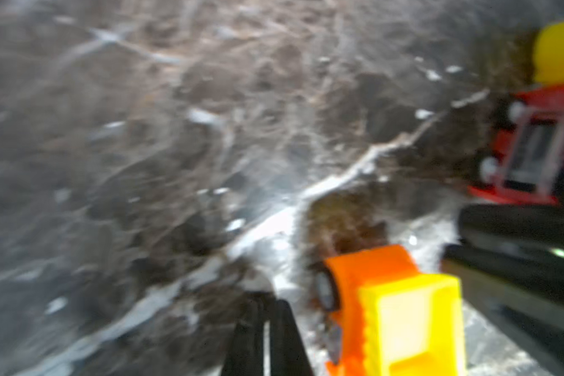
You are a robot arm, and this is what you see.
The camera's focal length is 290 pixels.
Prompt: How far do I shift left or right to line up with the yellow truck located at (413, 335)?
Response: 42 mm right

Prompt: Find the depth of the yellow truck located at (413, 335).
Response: 83 mm

